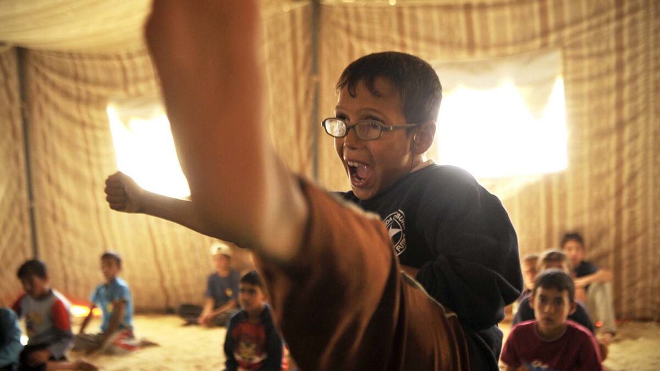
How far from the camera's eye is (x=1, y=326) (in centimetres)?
366

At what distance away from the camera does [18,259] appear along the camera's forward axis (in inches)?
249

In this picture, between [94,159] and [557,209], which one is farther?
[94,159]

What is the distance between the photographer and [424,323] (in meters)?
0.55

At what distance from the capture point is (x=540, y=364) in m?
2.89

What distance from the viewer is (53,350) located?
3867mm

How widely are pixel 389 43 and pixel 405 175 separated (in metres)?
4.67

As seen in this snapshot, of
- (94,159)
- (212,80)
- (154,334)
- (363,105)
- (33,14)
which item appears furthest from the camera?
(94,159)

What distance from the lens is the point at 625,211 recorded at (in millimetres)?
4996

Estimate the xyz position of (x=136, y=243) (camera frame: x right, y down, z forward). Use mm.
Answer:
(-1992, 595, 6387)

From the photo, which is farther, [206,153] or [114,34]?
[114,34]

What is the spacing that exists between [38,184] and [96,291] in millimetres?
2084

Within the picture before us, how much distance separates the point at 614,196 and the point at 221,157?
17.3 feet

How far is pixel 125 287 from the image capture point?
489cm

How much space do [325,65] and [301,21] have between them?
0.45 metres

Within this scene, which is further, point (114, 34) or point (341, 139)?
point (114, 34)

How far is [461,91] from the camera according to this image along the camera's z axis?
525 cm

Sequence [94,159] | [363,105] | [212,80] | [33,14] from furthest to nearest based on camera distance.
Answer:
[94,159] → [33,14] → [363,105] → [212,80]

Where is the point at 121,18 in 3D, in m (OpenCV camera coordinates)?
(-1.65, -1.32, 4.90)

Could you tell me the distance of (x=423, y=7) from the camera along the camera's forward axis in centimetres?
532

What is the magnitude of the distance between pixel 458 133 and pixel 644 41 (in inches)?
63.0

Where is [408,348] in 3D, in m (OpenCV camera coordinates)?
(0.07, 0.14, 0.52)

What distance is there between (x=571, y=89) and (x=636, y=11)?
0.77 meters
